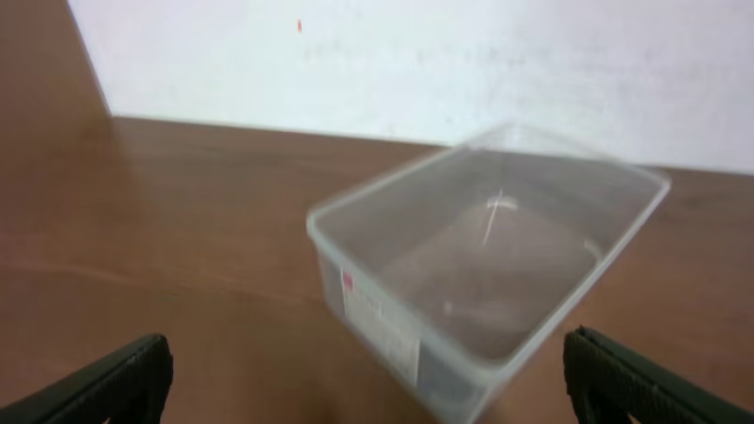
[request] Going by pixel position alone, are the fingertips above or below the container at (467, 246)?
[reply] In the picture, the fingertips are below the container at (467, 246).
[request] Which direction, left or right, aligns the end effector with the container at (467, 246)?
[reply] Going by the photo, right.
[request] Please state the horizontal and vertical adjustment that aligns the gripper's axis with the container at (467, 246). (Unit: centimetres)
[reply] Move the gripper 9.9 centimetres to the right and 15.4 centimetres down.
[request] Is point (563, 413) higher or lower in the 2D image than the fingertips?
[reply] In the 2D image, point (563, 413) appears lower than the fingertips.
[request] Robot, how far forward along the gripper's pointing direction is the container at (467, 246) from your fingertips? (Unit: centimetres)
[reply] About 30.4 centimetres, forward only.
